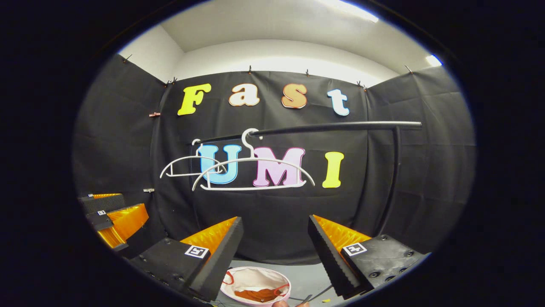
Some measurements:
quick check: point (x=332, y=65) or point (x=387, y=179) closer to cam? Tell me briefly.
That would be point (x=387, y=179).
Would you say point (x=348, y=208) lies more than 500 millimetres from where the camera is? (yes/no)
Yes.
Distance of point (x=318, y=182) from the lens? Use millimetres. Tell me briefly.
913 millimetres, roughly.
i need the depth for point (x=291, y=213)
Use millimetres. Tell me briefly.
The camera is 881 millimetres from point (x=291, y=213).
What distance is there between point (x=387, y=179) and point (x=348, y=208)? Use millimetres. Tell me briefly.
roughly 419 millimetres
